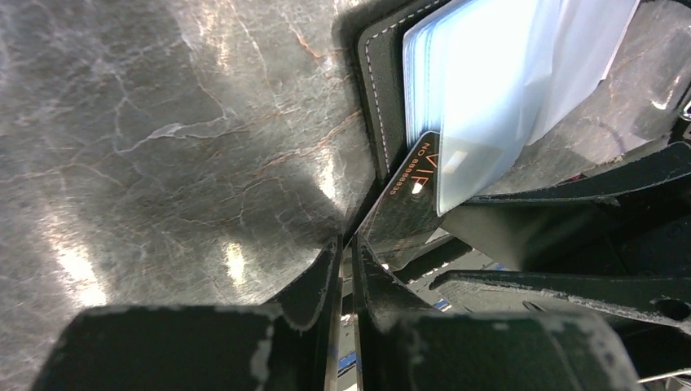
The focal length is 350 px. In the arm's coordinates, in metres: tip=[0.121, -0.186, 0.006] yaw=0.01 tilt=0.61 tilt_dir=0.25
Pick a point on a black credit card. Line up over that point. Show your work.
Black credit card: at (407, 204)
Spot straight below the gripper: (342, 236)
Offset right in the picture ≈ 0.027 m
Offset up in the picture ≈ 0.012 m
Picture right, in the arm's axes = (cos(yaw), sin(yaw)) = (cos(0.01), sin(0.01)) = (1.000, 0.010)
Picture up, in the arm's axes = (-sin(yaw), cos(yaw)) = (-0.010, 1.000)
Move = offset right × picture right + offset up × picture up = 0.027 × (1.000, 0.010) + 0.012 × (-0.010, 1.000) = (0.027, 0.012) m
Goal = tip + move = (0.121, -0.186) + (0.027, 0.012) = (0.148, -0.174) m
Distance to move = √(0.027² + 0.012²) = 0.030 m
Already lined up (within 0.02 m)? 0.030 ≥ 0.02, so no
